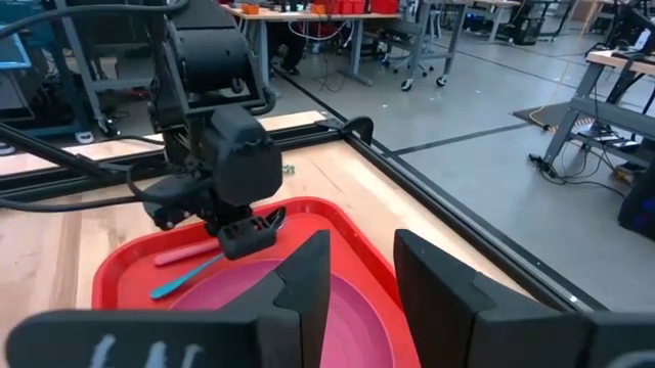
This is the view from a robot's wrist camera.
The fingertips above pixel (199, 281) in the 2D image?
yes
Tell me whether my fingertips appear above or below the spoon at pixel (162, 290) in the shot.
above
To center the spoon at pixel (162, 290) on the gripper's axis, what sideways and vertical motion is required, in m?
left 0.219 m and down 0.211 m
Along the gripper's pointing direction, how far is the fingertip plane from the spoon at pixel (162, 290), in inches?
9.5 in
